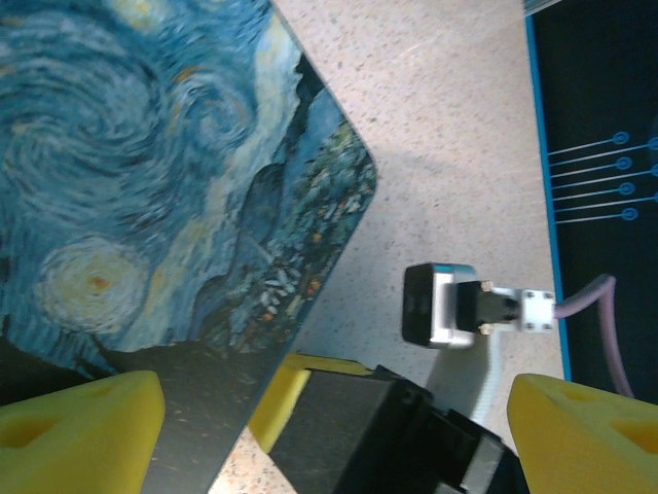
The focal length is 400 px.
Only counting the approach direction, the swirly lid at (155, 154) is forward of the fingertip plane by 0.041 m.
For the arm to point straight at the swirly lid at (155, 154), its up/down shift in the gripper's own frame is 0.045 m up.
To bring the tool in line with the swirly lid at (155, 154), nudge it left.
